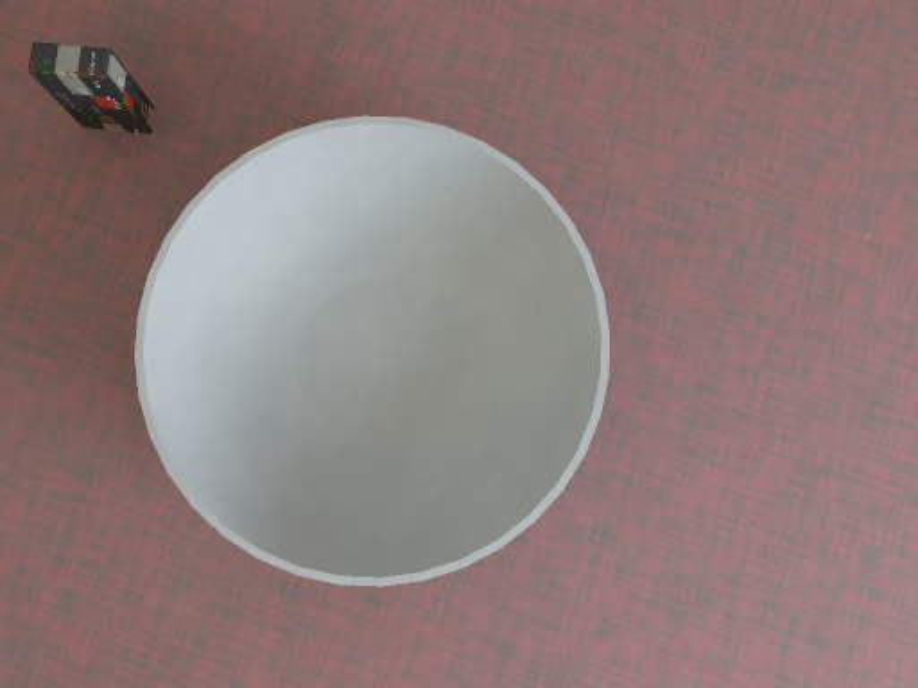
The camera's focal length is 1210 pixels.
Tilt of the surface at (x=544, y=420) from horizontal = 53°
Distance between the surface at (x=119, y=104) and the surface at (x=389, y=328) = 13.5cm
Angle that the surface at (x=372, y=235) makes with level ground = 36°
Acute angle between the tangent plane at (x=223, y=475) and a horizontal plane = 59°
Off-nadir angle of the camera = 8°
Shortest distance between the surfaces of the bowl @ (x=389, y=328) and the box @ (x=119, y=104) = 5.1cm
